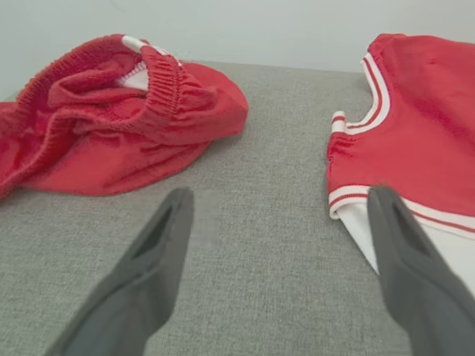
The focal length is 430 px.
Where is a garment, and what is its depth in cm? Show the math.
Position in the image: (121, 113)
Opposite edges: (45, 68), (97, 195)
Size in the image = sqrt((97 - 45)**2 + (195 - 68)**2) = 137 px
Physical size ~ 8.2 cm
Distance from the camera = focal length * physical size / size in the image = 430 * 8.2 / 137 = 25.7 cm
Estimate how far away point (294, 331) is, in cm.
20.3
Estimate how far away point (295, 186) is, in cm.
27.9
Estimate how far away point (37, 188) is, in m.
0.268
